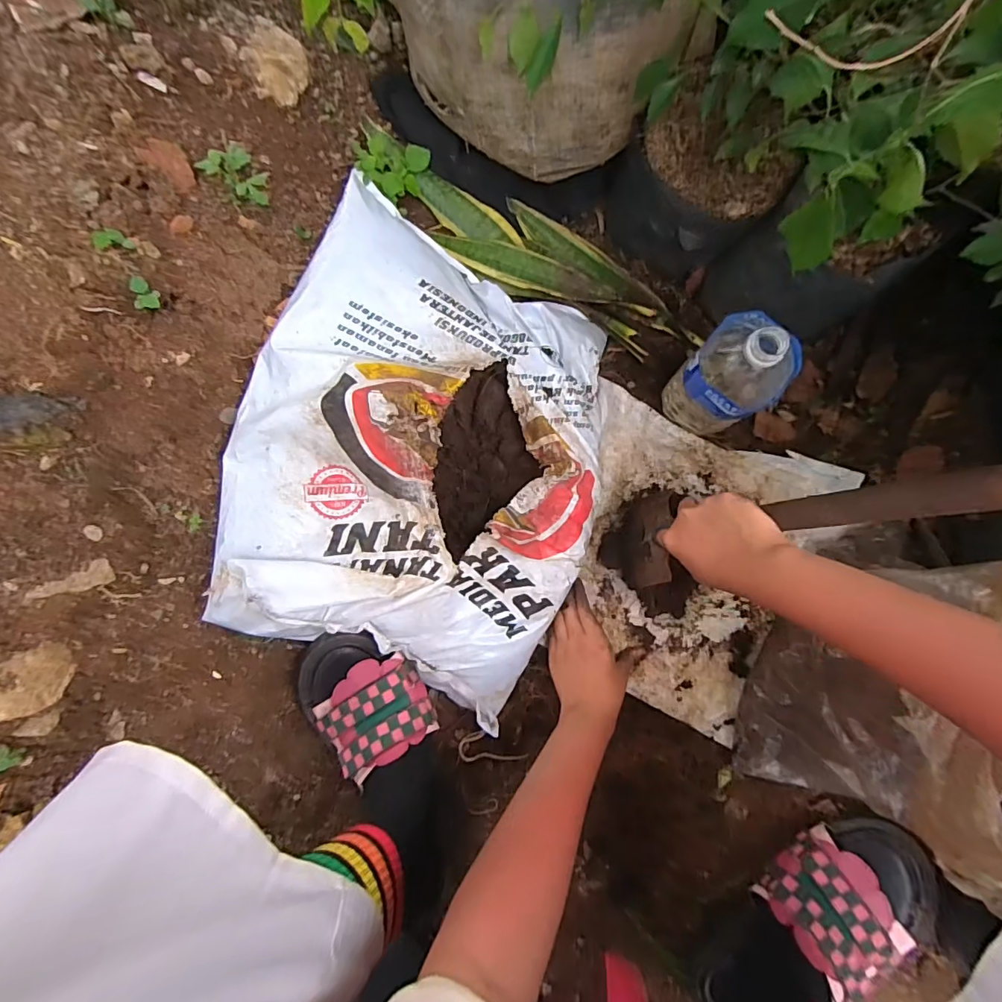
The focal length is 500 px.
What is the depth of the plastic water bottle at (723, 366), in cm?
49.4
